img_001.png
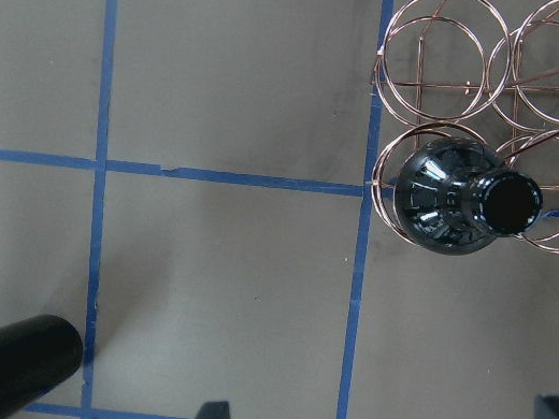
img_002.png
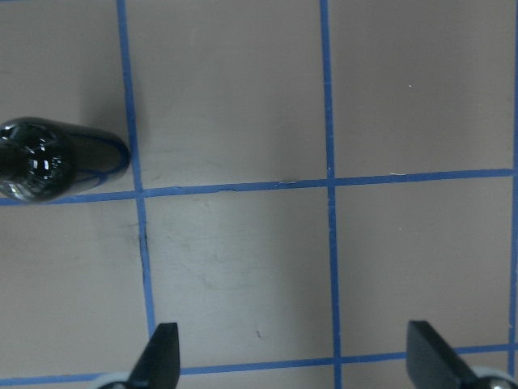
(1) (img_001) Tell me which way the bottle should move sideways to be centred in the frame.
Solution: left
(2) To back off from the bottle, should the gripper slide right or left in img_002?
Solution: right
